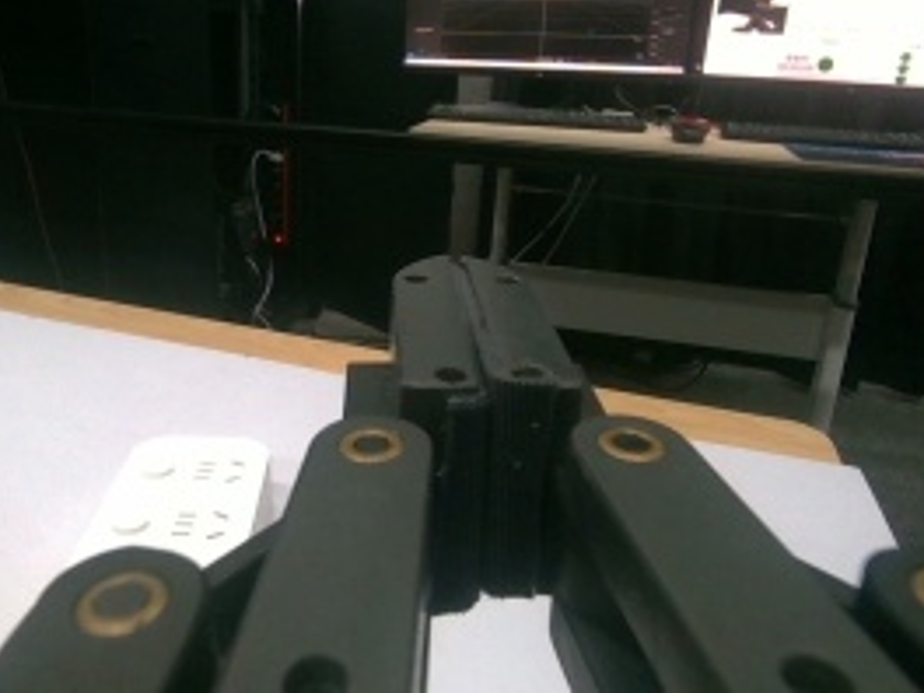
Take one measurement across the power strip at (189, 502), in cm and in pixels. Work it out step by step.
Physical size ≈ 7.4 cm
Edges: (103, 502), (267, 502)
Size in the image = 267 - 103 = 164 px
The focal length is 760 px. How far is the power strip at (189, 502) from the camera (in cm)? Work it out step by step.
Depth = focal length · physical size / size in the image = 760 · 7.4 / 164 = 34.3 cm
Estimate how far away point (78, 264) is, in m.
1.794
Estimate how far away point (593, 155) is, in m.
1.237
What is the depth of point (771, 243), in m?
2.027
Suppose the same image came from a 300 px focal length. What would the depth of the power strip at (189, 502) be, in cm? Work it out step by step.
Depth = focal length · physical size / size in the image = 300 · 7.4 / 164 = 13.5 cm
